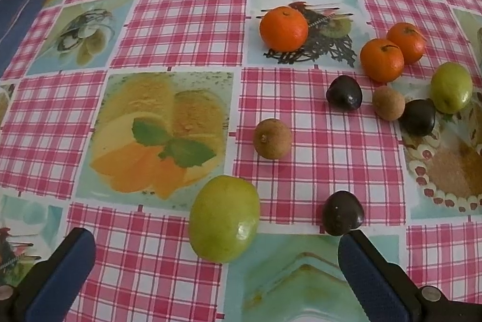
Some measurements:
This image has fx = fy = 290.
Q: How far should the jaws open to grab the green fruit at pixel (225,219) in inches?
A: 1.5 inches.
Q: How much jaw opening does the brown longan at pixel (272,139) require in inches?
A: 1.0 inches.
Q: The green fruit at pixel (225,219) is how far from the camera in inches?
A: 6.0 inches.
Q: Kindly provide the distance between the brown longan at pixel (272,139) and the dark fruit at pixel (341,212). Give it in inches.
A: 2.5 inches.
